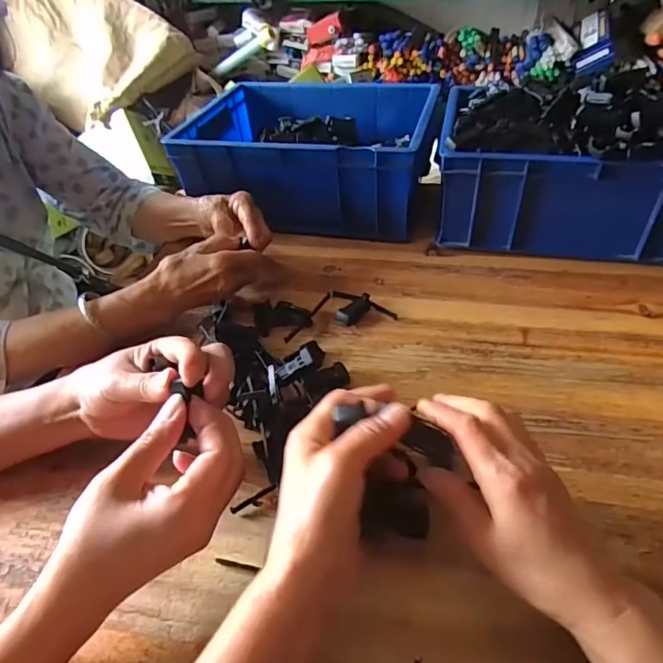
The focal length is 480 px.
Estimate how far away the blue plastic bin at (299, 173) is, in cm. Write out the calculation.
Opposite edges: (160, 141), (430, 143)
Real span ≈ 40.7 cm
Apparent span = √((430 − 160)² + (143 − 141)²) = 270 px
Depth = focal length × real span ÷ apparent span = 480 × 40.7 ÷ 270 = 72.4 cm
